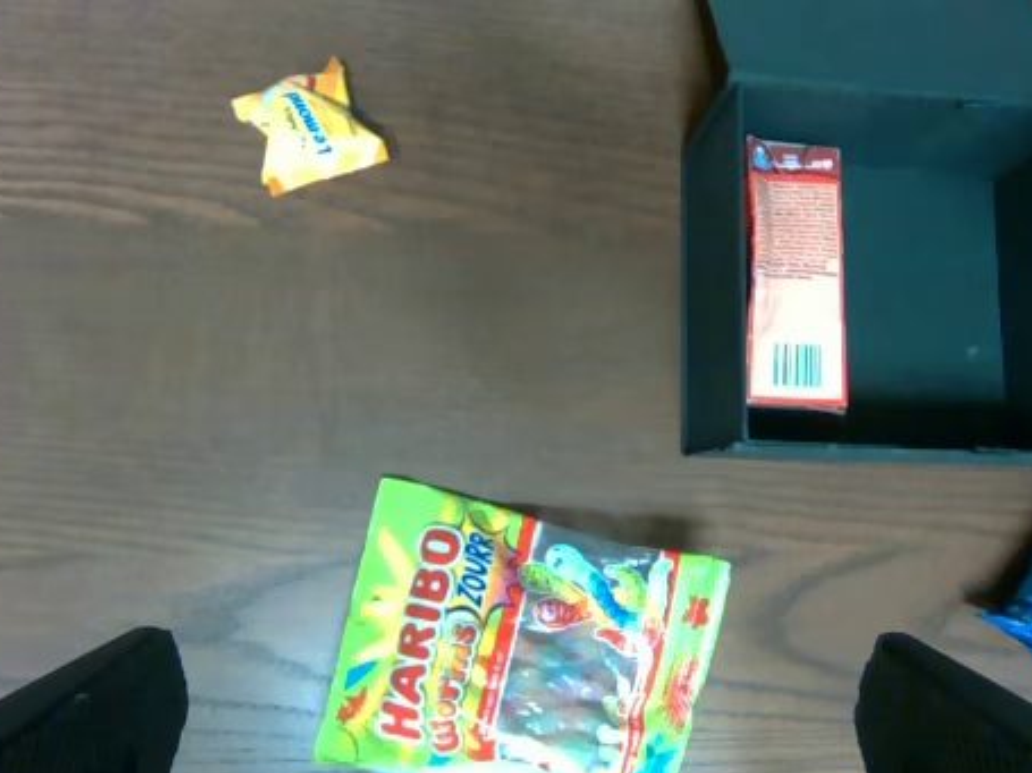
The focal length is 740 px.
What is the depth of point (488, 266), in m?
0.42
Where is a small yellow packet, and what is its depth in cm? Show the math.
Location: (320, 146)
Opposite edges: (288, 79), (329, 177)
Size in pixels = sqrt((329 - 288)^2 + (177 - 79)^2) = 106 px
Physical size ≈ 5.8 cm
Depth = focal length * physical size / size in pixels = 740 * 5.8 / 106 = 40.5 cm
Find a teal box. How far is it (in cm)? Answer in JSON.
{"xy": [942, 87], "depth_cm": 37.1}
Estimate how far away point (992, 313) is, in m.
0.44
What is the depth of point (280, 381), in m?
0.40
